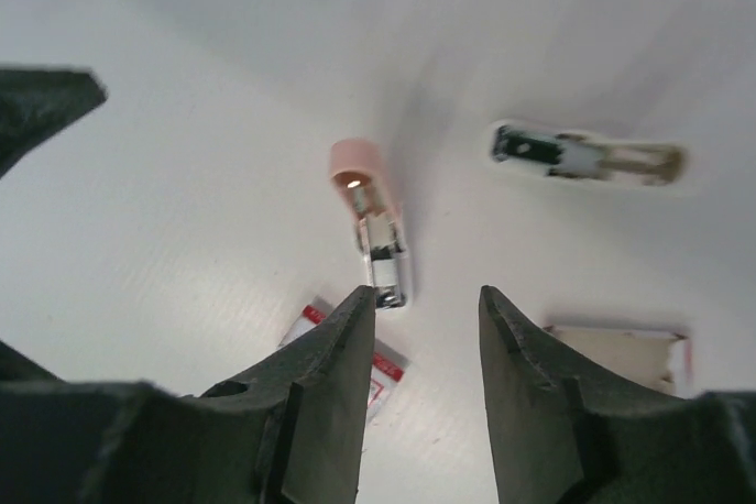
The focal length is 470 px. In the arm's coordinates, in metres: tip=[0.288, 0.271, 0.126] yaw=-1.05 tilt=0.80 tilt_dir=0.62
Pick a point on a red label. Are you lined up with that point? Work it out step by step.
Red label: at (384, 365)
Spot straight below the gripper: (449, 250)
Gap right in the picture ≈ -0.036 m
Gap up in the picture ≈ -0.063 m
Picture right, in the arm's axes = (cos(yaw), sin(yaw)) = (cos(-1.05), sin(-1.05)) = (0.498, -0.867)
Picture up, in the arm's axes = (-sin(yaw), cos(yaw)) = (0.867, 0.498)
Move = gap right · picture right + gap up · picture up = -0.036 · (0.498, -0.867) + (-0.063) · (0.867, 0.498) = (-0.073, 0.000) m
Target = tip + move = (0.288, 0.271) + (-0.073, 0.000) = (0.215, 0.271) m
Length of the move = √((-0.073)² + 0.000²) = 0.073 m
Lined up (within 0.02 m)? 0.073 ≥ 0.02, so no
